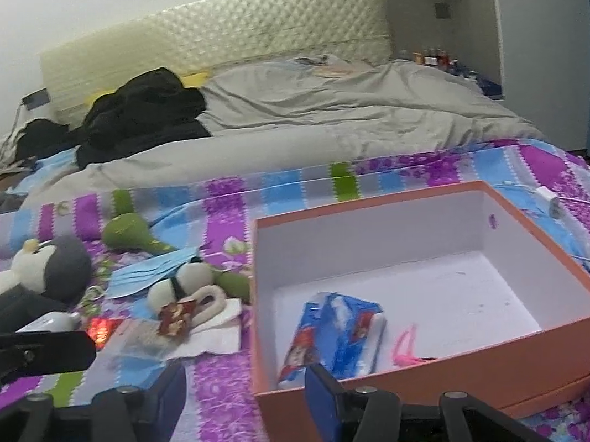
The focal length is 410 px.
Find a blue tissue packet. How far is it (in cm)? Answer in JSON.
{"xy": [335, 336], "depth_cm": 44.1}
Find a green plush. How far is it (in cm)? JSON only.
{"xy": [133, 234], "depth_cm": 80.6}
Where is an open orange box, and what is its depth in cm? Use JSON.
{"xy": [570, 287], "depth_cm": 33.2}
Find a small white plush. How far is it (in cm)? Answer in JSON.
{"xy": [183, 284], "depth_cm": 59.9}
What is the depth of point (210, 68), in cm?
192.7
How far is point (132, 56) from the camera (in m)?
1.867
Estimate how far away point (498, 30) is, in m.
1.403
